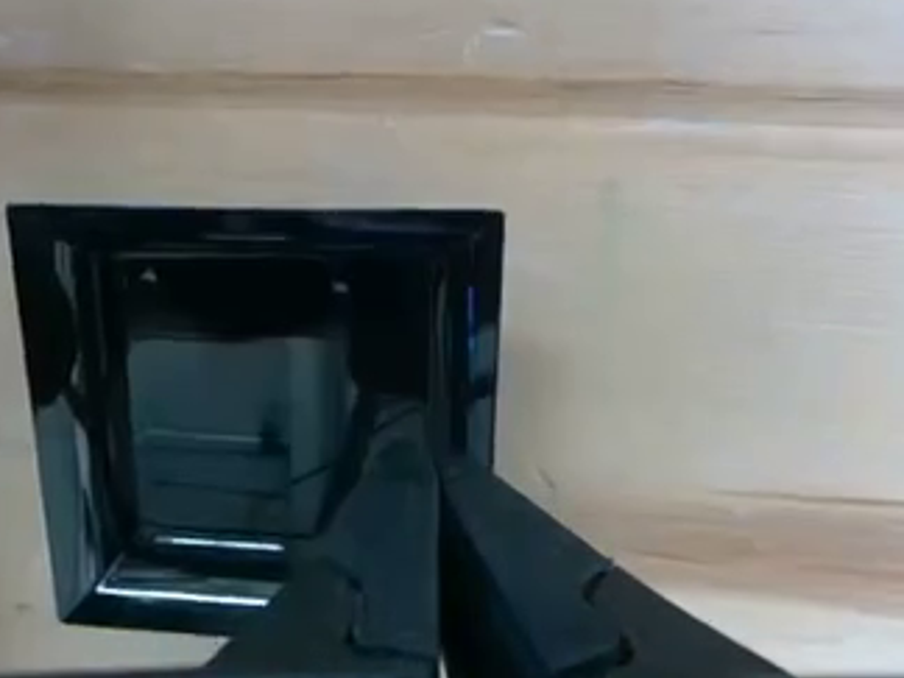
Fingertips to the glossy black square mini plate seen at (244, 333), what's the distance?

Approx. 1.4 inches

